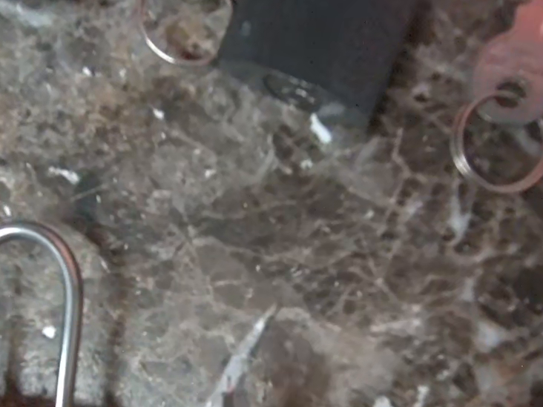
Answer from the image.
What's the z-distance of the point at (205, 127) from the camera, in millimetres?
112 millimetres
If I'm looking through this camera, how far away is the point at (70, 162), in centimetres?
11.5 centimetres
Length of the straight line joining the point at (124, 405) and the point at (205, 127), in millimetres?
60 millimetres
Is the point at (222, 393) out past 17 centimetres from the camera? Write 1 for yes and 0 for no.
0
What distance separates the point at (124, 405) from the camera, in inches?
4.1 inches
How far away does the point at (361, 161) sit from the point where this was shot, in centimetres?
10.6 centimetres
